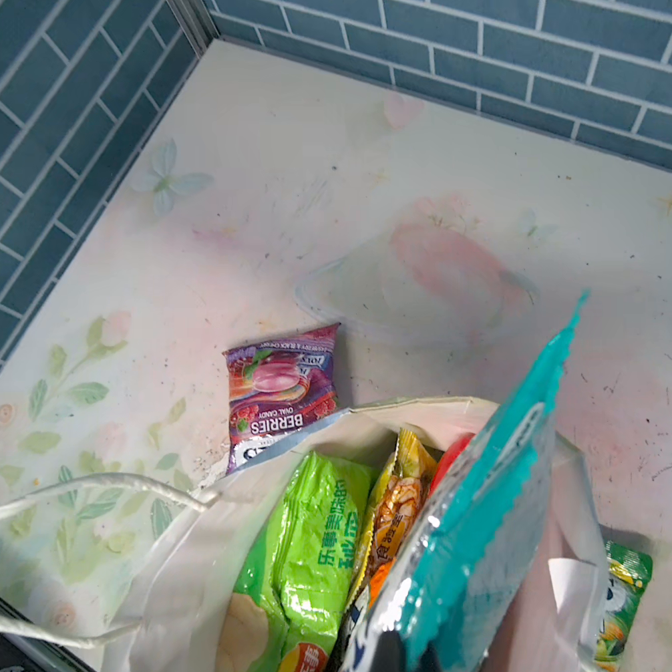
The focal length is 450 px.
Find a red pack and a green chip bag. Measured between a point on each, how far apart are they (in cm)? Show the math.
Red pack: pixel (278, 371), depth: about 46.8 cm
Green chip bag: pixel (288, 600), depth: about 26.7 cm
Offset in the image plane: about 14.8 cm
Depth offset = 46.8 - 26.7 = 20.1 cm
Distance = sqrt(offset in the image plane^2 + depth offset^2) = sqrt(14.8^2 + 20.1^2) = 25.0 cm
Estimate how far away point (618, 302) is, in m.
0.474
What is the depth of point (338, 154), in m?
0.572
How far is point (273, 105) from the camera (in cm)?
60.7
